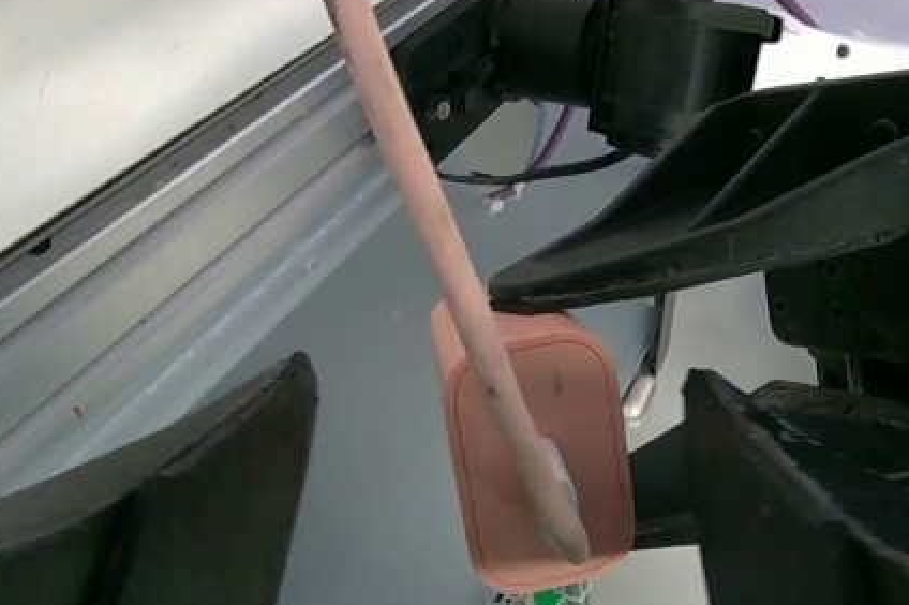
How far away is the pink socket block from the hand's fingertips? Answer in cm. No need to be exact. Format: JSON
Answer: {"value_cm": 2}
